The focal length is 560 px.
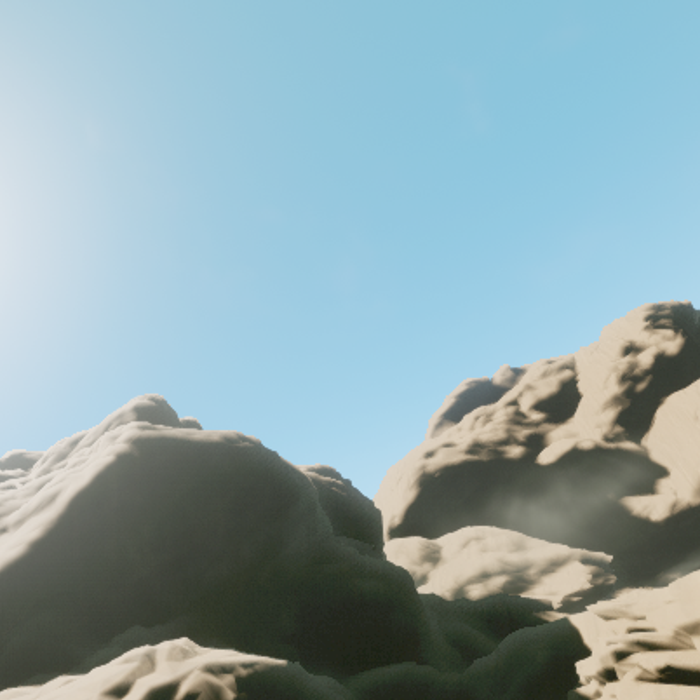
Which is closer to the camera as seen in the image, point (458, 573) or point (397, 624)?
point (397, 624)

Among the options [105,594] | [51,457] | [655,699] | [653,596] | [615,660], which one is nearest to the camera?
[655,699]

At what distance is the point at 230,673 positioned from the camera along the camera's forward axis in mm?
14027

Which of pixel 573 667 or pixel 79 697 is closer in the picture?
pixel 79 697

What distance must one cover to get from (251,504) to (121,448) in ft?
26.6

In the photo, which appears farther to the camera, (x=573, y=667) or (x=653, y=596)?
(x=573, y=667)

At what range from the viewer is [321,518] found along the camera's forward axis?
38.0 metres

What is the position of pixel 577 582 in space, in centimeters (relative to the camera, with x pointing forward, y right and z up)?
(6878, 2709, -2875)

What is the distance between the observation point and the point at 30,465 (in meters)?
47.6

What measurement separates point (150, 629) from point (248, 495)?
30.2 feet

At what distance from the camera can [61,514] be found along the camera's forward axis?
24.8 metres

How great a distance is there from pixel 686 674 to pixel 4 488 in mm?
39283

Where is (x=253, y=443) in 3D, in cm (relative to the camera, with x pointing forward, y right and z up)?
(3568, -644, -638)

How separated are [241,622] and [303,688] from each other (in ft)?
30.2

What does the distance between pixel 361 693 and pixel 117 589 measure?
1190 cm

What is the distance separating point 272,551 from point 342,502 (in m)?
26.3

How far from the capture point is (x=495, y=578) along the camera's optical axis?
244 feet

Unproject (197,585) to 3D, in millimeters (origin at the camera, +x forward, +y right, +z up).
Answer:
(25431, -7265, -11326)

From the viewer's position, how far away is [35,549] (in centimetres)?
2265

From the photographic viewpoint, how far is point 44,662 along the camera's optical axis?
701 inches

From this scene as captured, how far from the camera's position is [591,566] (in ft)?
234

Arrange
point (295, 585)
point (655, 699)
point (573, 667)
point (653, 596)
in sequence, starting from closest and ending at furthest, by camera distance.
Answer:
point (655, 699), point (653, 596), point (573, 667), point (295, 585)

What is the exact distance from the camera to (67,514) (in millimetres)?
24939
